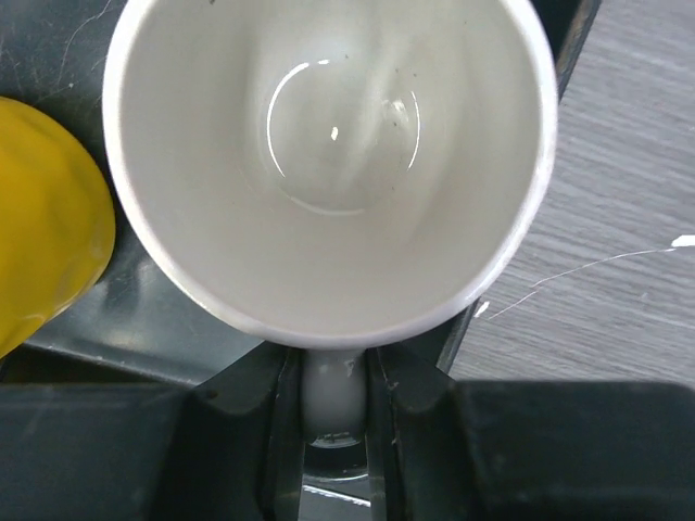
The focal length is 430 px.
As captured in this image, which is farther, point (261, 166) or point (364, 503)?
point (364, 503)

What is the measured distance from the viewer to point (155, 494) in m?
0.038

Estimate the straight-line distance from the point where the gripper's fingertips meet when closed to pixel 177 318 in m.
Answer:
0.077

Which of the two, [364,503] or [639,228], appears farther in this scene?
[364,503]

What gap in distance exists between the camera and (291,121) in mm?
150

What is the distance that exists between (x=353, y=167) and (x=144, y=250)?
92 millimetres

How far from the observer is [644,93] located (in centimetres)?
14.7

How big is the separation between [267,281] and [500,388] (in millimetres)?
71

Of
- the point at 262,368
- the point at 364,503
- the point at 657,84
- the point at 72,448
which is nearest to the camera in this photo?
the point at 72,448

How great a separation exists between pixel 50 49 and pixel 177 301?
0.102 metres

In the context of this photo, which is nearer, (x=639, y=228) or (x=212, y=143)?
(x=212, y=143)

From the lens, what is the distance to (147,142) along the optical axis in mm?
86

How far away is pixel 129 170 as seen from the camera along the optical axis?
0.265ft

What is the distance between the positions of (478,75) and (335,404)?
0.085 m

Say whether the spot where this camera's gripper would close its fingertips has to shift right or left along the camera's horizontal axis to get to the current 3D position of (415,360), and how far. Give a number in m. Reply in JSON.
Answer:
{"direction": "right", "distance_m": 0.018}

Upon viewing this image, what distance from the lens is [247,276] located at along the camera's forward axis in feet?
0.318

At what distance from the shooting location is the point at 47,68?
0.497ft

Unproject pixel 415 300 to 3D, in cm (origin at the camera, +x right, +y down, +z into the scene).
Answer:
(1.6, 0.7, 9.2)

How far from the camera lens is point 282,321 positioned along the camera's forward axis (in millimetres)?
88

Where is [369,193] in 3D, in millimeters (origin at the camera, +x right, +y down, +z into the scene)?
(10, -26, 157)

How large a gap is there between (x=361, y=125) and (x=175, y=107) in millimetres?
72

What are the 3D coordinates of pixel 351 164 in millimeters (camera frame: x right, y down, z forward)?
(3, -37, 155)

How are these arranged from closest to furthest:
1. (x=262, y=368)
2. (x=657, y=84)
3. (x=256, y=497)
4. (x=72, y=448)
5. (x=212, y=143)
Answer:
(x=72, y=448) → (x=256, y=497) → (x=262, y=368) → (x=212, y=143) → (x=657, y=84)

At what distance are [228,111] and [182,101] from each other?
2.6cm

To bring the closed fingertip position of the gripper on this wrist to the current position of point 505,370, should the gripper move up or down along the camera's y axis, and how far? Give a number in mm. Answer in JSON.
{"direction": "down", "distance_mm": 29}

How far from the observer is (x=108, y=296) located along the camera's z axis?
0.595 ft

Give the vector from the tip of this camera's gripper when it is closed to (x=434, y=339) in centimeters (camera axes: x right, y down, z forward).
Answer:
(4.0, 1.2, 2.5)
